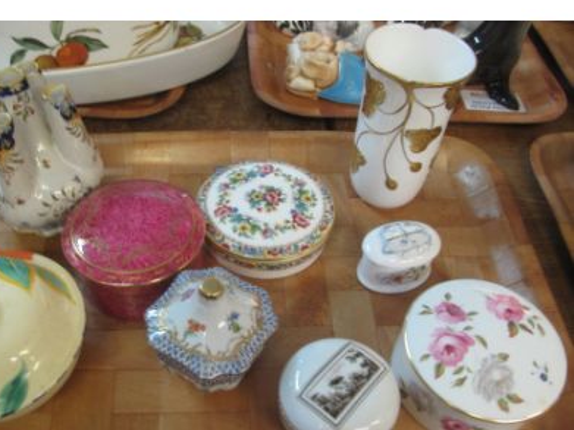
extra depth of the white oval serving dish at (85, 77) over the white vase with gold decoration at (405, 109):
117 mm.
range the lid of pink glass box at (132, 232) to the round porcelain lidded box at (477, 361):
250 mm.
dist the white oval serving dish at (85, 77) to the wooden tray at (276, 93):
181 mm.
the lid of pink glass box at (132, 232) depth estimate:
564 mm.
closest between the wooden tray at (276, 93) and the round porcelain lidded box at (477, 361):
The round porcelain lidded box.
pixel (483, 187) observed depth:
653 mm.
line length the white vase with gold decoration at (405, 109) to pixel (483, 187):
124 mm.
real distance pixel (309, 391) to pixel (571, 414):
186 mm.
